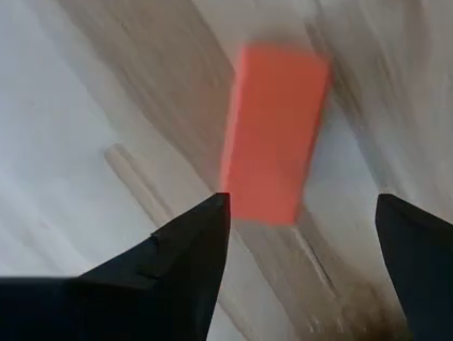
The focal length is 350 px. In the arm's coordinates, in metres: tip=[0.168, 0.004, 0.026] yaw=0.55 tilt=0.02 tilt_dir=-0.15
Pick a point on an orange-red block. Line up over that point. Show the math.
Orange-red block: at (271, 130)
Spot straight below the gripper: (304, 180)
Error right in the image ≈ -0.012 m
Error up in the image ≈ 0.019 m
Image right, in the arm's axes = (cos(yaw), sin(yaw)) = (cos(0.55), sin(0.55)) = (0.853, 0.523)
Image up, in the arm's axes = (-sin(yaw), cos(yaw)) = (-0.523, 0.853)
Move = error right × image right + error up × image up = -0.012 × (0.853, 0.523) + 0.019 × (-0.523, 0.853) = (-0.020, 0.010) m
Goal = tip + move = (0.168, 0.004) + (-0.020, 0.010) = (0.148, 0.014) m
Length of the move = √((-0.020)² + 0.010²) = 0.022 m
Lined up to begin with (within 0.02 m)? 0.022 ≥ 0.02, so no
